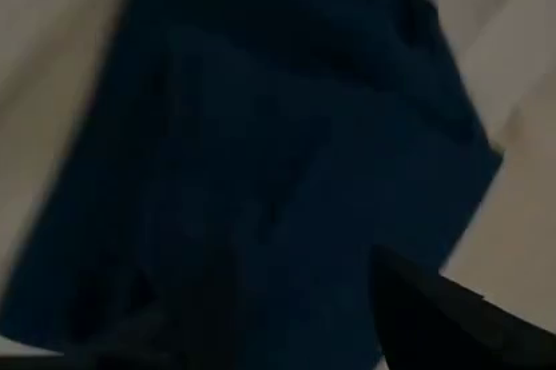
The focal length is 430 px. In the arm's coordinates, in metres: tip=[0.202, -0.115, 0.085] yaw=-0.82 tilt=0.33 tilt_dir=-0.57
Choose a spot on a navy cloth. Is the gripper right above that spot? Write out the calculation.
Navy cloth: pixel (267, 132)
Where the gripper would land: (229, 181)
Offset right in the image ~ 0.017 m
Offset up in the image ~ 0.021 m
Image right, in the arm's axes = (cos(yaw), sin(yaw)) = (cos(-0.82), sin(-0.82)) = (0.682, -0.731)
Image up, in the arm's axes = (-sin(yaw), cos(yaw)) = (0.731, 0.682)
Move = offset right * image right + offset up * image up = 0.017 * (0.682, -0.731) + 0.021 * (0.731, 0.682) = (0.027, 0.002) m
Goal = tip + move = (0.202, -0.115) + (0.027, 0.002) = (0.229, -0.113) m
Length of the move = sqrt(0.027**2 + 0.002**2) = 0.027 m
Lined up (within 0.02 m)? 0.027 >= 0.02, so no
